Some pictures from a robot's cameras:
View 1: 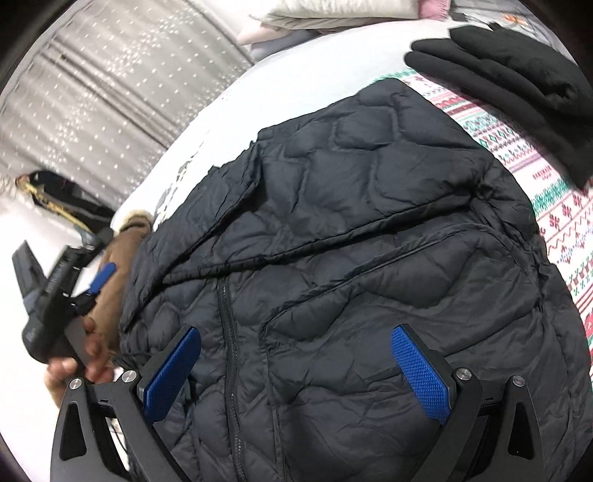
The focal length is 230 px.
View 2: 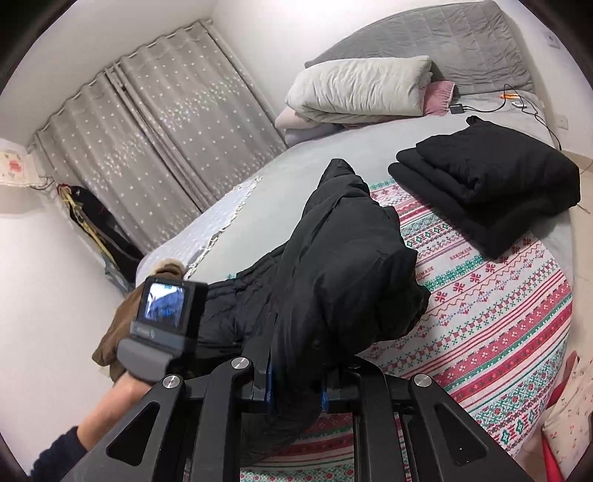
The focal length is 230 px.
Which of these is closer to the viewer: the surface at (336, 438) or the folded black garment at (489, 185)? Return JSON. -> {"value": "surface at (336, 438)"}
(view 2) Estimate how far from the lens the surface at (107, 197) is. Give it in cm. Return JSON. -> {"value_cm": 157.1}
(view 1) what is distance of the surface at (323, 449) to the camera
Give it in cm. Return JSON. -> {"value_cm": 12.0}
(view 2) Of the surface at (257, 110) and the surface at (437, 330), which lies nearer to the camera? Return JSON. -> {"value": "surface at (437, 330)"}
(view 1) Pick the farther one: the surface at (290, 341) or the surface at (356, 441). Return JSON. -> {"value": "surface at (290, 341)"}
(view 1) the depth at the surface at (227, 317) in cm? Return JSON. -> {"value_cm": 23.2}
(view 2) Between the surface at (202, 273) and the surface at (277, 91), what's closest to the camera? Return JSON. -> {"value": "surface at (202, 273)"}
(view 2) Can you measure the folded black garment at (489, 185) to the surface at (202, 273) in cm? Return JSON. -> {"value_cm": 71.8}
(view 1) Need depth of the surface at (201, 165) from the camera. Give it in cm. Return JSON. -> {"value_cm": 53.9}
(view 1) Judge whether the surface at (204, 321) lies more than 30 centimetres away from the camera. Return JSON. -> {"value": false}
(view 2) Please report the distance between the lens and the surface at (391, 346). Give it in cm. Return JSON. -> {"value_cm": 22.6}
